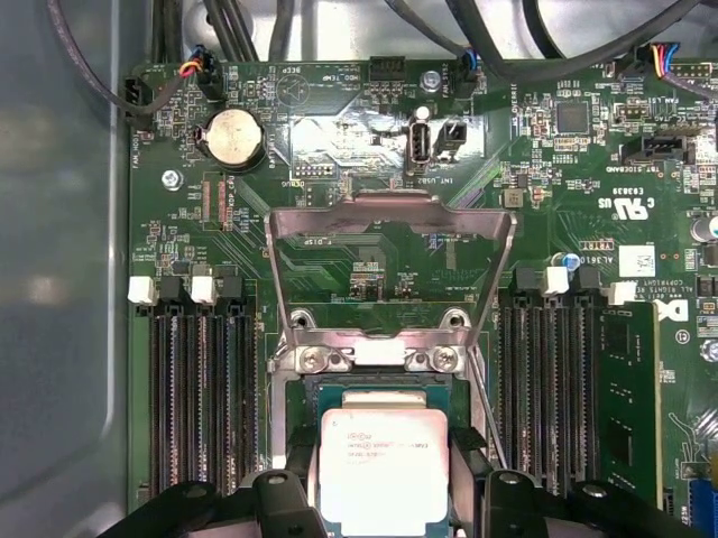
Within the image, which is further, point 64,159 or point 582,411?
point 582,411

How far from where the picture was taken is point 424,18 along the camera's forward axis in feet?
0.59

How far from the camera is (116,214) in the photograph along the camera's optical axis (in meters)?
0.16

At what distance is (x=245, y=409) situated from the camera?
16.0 centimetres

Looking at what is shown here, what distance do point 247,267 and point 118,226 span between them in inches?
1.92

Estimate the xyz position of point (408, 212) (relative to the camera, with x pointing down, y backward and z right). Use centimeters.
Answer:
(-2.3, -16.3, 1.8)

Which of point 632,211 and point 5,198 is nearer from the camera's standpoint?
point 5,198

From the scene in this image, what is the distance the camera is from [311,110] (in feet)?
0.54

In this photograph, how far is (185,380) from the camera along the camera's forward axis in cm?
15.9

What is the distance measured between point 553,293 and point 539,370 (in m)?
0.03

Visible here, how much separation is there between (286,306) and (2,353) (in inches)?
3.22

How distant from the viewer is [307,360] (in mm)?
157

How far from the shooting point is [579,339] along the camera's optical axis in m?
0.16

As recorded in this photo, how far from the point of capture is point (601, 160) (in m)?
0.16

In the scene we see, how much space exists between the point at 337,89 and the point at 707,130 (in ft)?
0.46

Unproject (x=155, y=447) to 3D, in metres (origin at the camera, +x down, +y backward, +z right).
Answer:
(0.063, -0.159, -0.074)

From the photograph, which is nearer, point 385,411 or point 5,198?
point 5,198

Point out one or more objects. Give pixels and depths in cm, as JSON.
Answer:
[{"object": "cpu", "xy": [384, 464], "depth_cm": 14.9}, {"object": "open socket", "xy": [301, 401], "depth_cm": 16.0}, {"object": "load plate", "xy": [387, 204], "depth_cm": 16.2}, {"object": "green board", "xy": [628, 168], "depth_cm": 16.3}]
